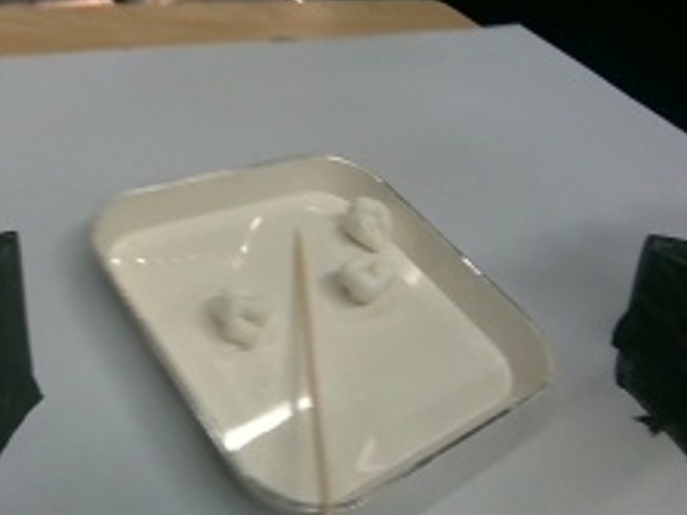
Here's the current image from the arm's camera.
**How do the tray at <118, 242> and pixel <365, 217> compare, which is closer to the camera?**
The tray at <118, 242> is nearer the lens.

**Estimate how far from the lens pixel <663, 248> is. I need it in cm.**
About 9.0 cm from the camera.

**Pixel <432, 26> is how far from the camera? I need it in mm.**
Maybe 603 mm.

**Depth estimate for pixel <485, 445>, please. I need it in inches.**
The camera is 10.2 in from pixel <485, 445>.

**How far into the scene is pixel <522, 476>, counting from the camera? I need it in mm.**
I'd estimate 255 mm.

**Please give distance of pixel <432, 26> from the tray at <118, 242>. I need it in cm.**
Somewhere around 42.8 cm.

